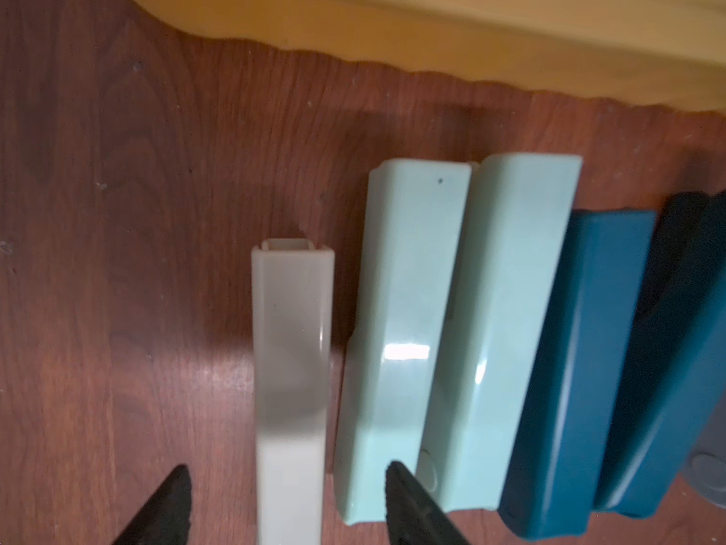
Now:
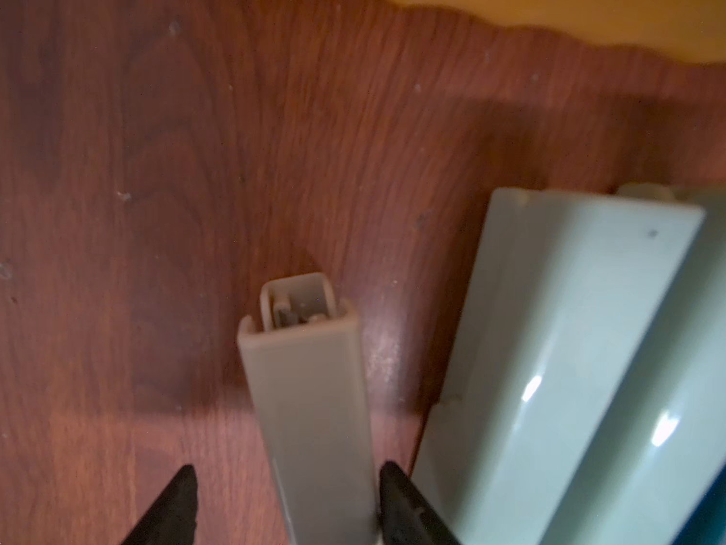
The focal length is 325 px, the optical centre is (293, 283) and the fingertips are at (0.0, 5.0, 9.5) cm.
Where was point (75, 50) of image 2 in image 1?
[65, 83]
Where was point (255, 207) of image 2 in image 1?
[201, 191]
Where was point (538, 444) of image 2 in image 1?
[404, 340]
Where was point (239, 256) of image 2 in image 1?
[191, 228]
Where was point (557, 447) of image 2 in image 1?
[418, 343]
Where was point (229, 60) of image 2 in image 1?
[176, 88]
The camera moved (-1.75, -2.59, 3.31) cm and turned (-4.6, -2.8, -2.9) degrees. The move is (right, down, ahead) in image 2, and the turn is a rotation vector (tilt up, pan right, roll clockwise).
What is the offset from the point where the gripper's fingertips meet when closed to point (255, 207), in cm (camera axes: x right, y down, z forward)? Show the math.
Match in image 1: (201, 191)
Lens distortion: small
With the camera's turn undone = (201, 191) rotated by (4.6, 2.8, 2.9) degrees = (221, 159)
Disparity in y = 159 - 207 = -48 px
Pixels from centre = 159 - 283 = -124 px
Depth = (focal length * move down - pixels from centre * move ahead) / disparity = (325 * (-2.59) - (-124) * 3.31) / (-48) = (-841.75 - (-410.44)) / (-48) = -431.31 / (-48) = 9.0 cm
Right of the camera = (x - centre x) * depth / focal length = (255 - 293) * 9.0 / 325 = -1.1 cm
Down from the camera = (y - centre y) * depth / focal length = (207 - 283) * 9.0 / 325 = -2.1 cm
Offset = (right, down, depth) - fingertips = (-1.1, -2.1, 9.0) - (0.0, 5.0, 9.5) = (-1.1, -7.1, -0.5) cm
Would closing now pinch that exact spot? no
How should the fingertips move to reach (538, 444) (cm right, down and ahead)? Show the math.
Match in image 1: (404, 340)
Lens distortion: small
With the camera's turn undone = (404, 340) rotated by (4.6, 2.8, 2.9) degrees = (418, 320)
Disparity in y = 320 - 444 = -124 px
Pixels from centre = 320 - 283 = 37 px
Depth = (focal length * move down - pixels from centre * move ahead) / disparity = (325 * (-2.59) - 37 * 3.31) / (-124) = (-841.75 - 122.47) / (-124) = -964.22 / (-124) = 7.8 cm
Right of the camera: about 5.9 cm
Down from the camera: about 3.6 cm
Offset = (right, down, depth) - fingertips = (5.9, 3.6, 7.8) - (0.0, 5.0, 9.5) = (5.9, -1.4, -1.7) cm
Would closing now pinch that exact spot? no
